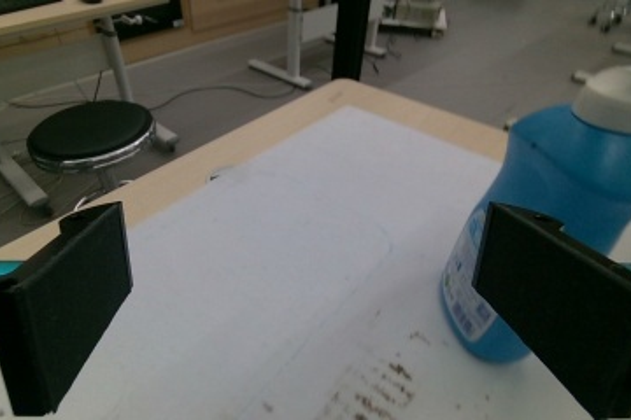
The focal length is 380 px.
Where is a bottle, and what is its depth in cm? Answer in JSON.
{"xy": [568, 175], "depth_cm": 17.8}
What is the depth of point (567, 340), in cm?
7.2
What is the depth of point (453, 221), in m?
0.377
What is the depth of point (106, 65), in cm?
151.0
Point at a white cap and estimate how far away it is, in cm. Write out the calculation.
Position in the image: (607, 100)
Edges: (605, 70), (605, 128)
Size in pixels = 128 - 70 = 58 px
Physical size: about 2.7 cm
Depth = focal length * physical size / size in pixels = 380 * 2.7 / 58 = 17.7 cm
